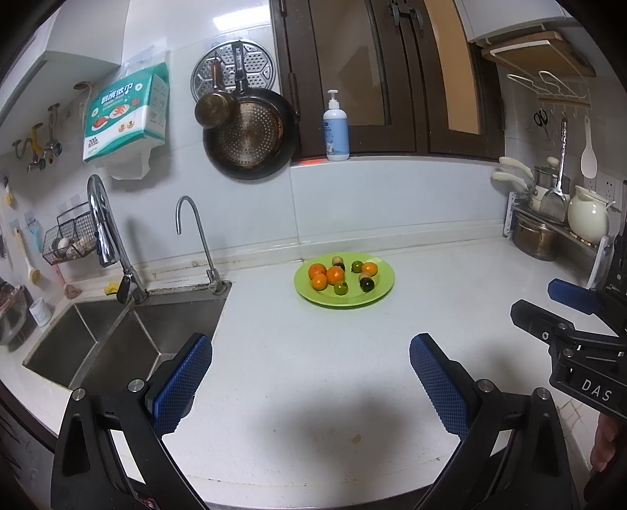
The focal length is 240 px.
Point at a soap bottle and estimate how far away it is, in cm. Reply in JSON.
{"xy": [334, 121], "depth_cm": 49.0}
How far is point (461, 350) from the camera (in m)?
0.31
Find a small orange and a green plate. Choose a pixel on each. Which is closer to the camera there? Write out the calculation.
Small orange: pixel (316, 268), depth ≈ 51.8 cm
Green plate: pixel (356, 296), depth ≈ 45.4 cm
Compare the depths: 45.4 < 51.8
Answer: green plate
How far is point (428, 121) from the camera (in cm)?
54.3
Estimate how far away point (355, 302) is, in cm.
43.2
